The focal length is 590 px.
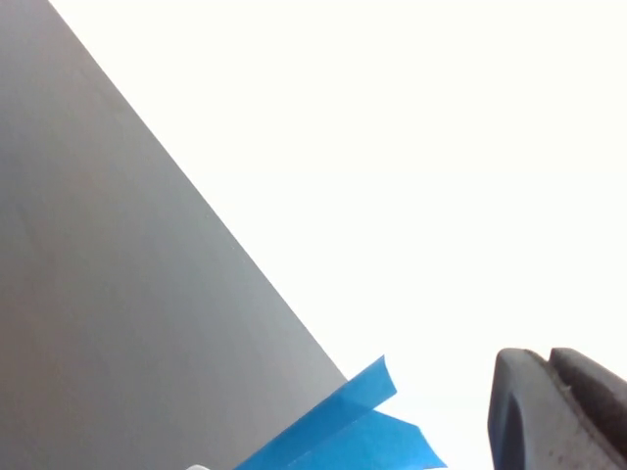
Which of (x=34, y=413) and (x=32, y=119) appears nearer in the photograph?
(x=34, y=413)

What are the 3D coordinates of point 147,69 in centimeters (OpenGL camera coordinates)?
(-15.6, 15.9, -55.5)

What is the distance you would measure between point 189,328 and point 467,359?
33.7 cm

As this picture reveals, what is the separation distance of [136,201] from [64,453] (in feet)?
0.796

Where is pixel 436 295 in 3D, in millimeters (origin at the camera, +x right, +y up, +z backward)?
(123, -56, -608)

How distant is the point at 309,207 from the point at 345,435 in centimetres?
33.8

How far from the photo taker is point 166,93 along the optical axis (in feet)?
1.842

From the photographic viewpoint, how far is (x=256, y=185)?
58.6 cm

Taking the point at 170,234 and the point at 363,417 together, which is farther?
the point at 170,234

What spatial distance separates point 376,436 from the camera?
0.270 metres

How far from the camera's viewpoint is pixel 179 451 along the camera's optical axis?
32.2 centimetres

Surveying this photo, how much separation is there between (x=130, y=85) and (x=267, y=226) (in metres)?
0.186

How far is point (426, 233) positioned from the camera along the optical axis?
0.583 m

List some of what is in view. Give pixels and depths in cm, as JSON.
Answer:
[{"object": "blue strip", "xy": [342, 431], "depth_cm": 27.3}]

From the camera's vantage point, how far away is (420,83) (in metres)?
0.528

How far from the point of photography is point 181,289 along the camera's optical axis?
1.444ft

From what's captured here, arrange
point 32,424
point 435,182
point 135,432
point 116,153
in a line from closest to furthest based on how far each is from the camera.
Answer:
1. point 32,424
2. point 135,432
3. point 116,153
4. point 435,182

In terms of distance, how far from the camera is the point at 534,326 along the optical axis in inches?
24.03
